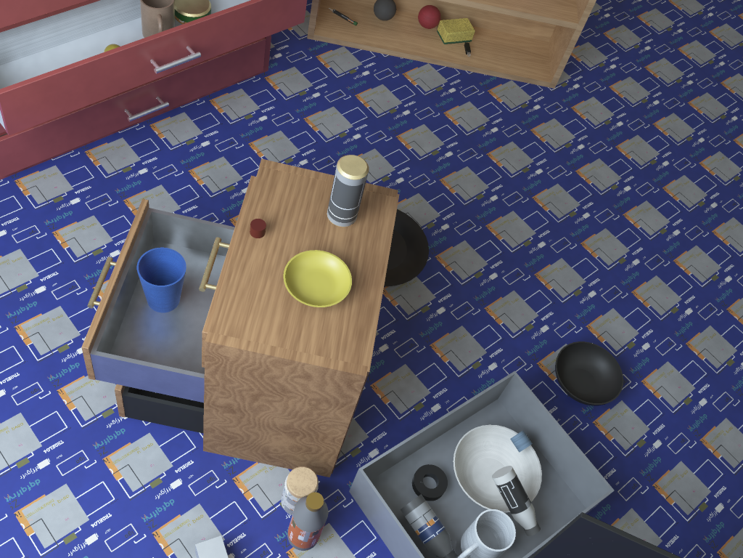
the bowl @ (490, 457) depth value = 1.7 metres
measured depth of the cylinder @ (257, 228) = 1.4 metres
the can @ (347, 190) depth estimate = 1.4 metres
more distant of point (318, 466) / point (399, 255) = point (399, 255)
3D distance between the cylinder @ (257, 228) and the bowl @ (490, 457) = 0.7 metres
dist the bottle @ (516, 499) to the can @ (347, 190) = 0.7 metres
